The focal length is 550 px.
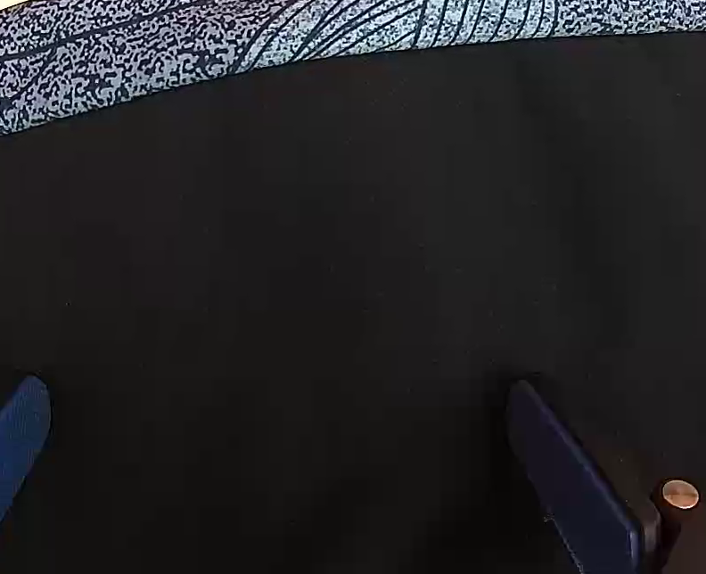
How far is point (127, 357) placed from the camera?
0.357 ft

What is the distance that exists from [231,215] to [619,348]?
0.09 metres

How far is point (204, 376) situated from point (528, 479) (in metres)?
0.07

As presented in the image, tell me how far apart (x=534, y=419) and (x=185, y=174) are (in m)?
0.09

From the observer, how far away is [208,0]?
107mm

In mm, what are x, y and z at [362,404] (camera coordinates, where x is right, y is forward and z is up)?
(2, 117, -25)

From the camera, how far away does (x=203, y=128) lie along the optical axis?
0.377 ft

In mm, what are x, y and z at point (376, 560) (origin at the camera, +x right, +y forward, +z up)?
(7, 113, -61)

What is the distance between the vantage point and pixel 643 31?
5.04 inches

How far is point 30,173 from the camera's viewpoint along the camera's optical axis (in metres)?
0.11

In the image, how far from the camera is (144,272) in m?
0.11

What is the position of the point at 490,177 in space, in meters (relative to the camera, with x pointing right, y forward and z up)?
(0.031, 0.120, 0.024)

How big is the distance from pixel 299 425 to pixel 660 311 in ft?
0.29

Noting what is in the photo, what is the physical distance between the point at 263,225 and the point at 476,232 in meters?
0.05

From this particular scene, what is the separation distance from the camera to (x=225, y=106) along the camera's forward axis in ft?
0.38

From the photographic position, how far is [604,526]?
0.08 m

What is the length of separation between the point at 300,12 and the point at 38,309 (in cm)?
8.9

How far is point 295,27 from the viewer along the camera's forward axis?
0.11 meters

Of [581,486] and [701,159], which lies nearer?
[581,486]

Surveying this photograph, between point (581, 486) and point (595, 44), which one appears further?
point (595, 44)
